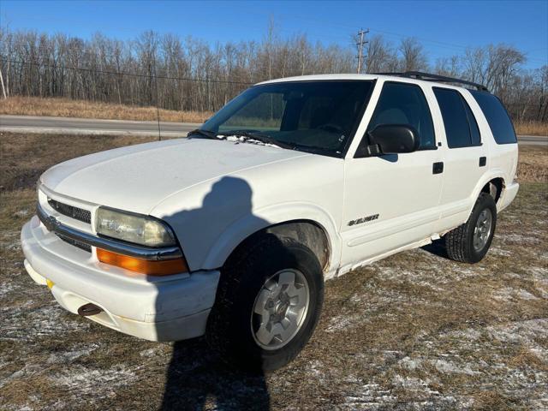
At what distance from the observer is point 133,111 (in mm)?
31531

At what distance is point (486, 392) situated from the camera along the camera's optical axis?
2.52 meters

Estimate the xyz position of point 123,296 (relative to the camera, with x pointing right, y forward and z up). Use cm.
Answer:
(-75, 207, -46)

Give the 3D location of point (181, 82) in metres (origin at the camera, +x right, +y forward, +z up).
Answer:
(-11.30, 50.12, 14.95)

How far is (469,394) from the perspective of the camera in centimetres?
250

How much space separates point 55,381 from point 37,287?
154 centimetres

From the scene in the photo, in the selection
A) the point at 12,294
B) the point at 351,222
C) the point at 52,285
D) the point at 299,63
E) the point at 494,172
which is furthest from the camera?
the point at 299,63

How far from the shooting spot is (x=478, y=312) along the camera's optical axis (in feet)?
11.7

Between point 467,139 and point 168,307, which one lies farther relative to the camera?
point 467,139

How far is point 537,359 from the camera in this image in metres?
2.89

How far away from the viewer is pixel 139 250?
2.11 m

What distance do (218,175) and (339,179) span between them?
0.87 meters

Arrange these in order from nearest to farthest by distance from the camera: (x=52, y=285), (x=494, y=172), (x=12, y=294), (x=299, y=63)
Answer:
(x=52, y=285), (x=12, y=294), (x=494, y=172), (x=299, y=63)

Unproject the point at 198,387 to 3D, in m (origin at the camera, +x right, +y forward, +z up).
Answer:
(-0.46, 2.48, -1.10)

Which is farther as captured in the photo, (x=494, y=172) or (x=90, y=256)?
(x=494, y=172)

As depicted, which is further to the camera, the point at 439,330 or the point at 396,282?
the point at 396,282

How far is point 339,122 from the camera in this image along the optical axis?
123 inches

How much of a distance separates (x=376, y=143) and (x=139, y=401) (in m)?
2.28

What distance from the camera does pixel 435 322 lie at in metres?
3.37

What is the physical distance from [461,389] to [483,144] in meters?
2.76

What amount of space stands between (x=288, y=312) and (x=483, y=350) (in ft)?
4.86

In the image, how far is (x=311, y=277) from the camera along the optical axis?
2684mm

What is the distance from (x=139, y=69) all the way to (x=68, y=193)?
54.7m
